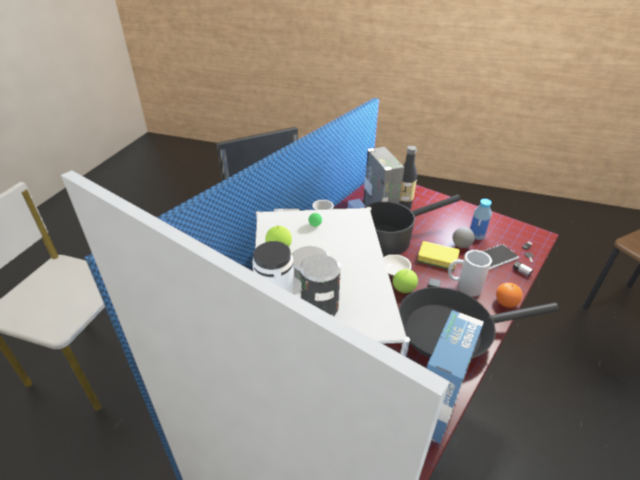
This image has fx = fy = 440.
### Let me know the depth of the ball seen at column 463, row 237. I need it in metres. Answer in JSON.
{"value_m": 1.37}

### How far from the camera would you say the box seen at column 382, row 177 is in metres? Answer in JSON.
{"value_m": 1.42}

### Depth reading at the bowl seen at column 396, row 264 in metres? Answer in JSON.
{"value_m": 1.34}

### is the can seen at column 321, row 282 further away than 0.3 m from cam
Answer in JSON.
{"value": true}

### Length of the straight line joining the can seen at column 321, row 282 and the ball seen at column 463, row 237 in metres? Answer in JSON.
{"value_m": 0.75}

### Is the point at column 163, row 419 nearer than 0.8 m to the camera or not? Answer in JSON.
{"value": false}

